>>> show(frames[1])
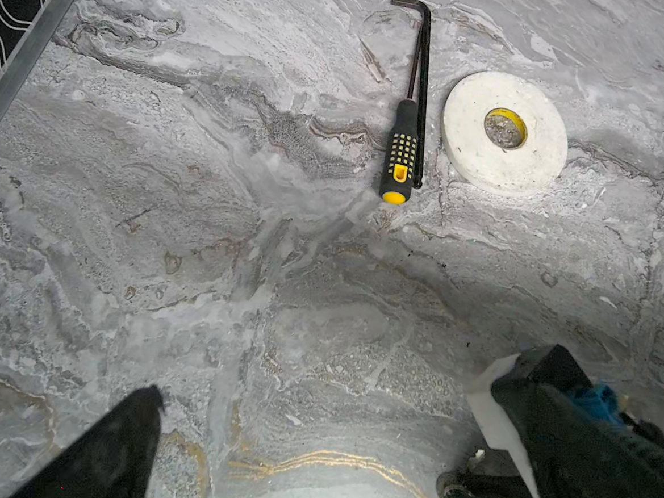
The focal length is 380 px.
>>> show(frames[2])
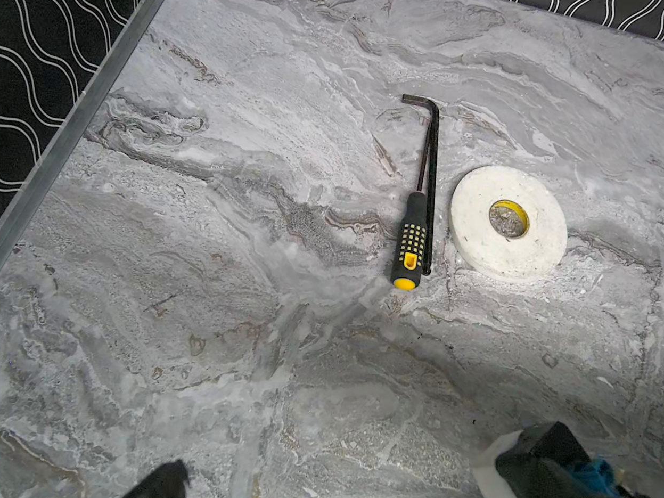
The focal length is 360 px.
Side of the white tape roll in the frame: right.
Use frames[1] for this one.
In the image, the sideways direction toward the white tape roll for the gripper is right.
